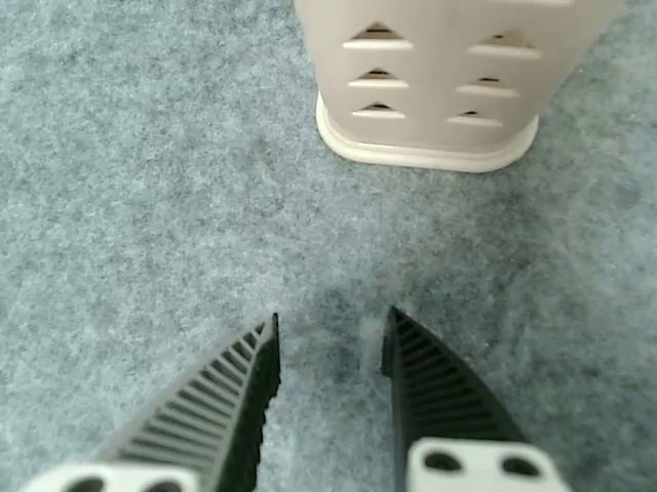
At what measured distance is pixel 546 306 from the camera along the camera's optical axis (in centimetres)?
11.1

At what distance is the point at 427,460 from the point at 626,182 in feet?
0.288

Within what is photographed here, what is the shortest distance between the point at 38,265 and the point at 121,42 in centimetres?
6.5

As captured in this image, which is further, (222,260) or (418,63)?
(222,260)

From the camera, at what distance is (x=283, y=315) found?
4.58 inches

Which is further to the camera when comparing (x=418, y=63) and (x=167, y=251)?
(x=167, y=251)

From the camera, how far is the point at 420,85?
0.281 ft

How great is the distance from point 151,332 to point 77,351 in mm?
20

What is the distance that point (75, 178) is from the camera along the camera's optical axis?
127 mm

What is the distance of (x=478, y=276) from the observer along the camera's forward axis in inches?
4.46

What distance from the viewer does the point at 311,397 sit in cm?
11.4

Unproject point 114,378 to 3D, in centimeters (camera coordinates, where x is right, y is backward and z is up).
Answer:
(-5.2, -12.0, -3.5)

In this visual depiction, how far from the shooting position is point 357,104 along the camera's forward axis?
9.7 centimetres

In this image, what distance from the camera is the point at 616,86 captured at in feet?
0.382

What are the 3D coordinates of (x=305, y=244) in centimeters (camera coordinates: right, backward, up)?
(-0.3, -11.7, -0.1)

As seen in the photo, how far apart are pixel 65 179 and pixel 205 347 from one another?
6.0cm

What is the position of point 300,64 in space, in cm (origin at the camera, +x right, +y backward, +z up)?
(-0.5, -12.3, 4.7)

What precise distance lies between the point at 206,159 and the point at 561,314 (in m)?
0.096

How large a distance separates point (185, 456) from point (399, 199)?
2.95 inches

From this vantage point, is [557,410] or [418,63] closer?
[418,63]

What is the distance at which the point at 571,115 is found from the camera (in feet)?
0.380
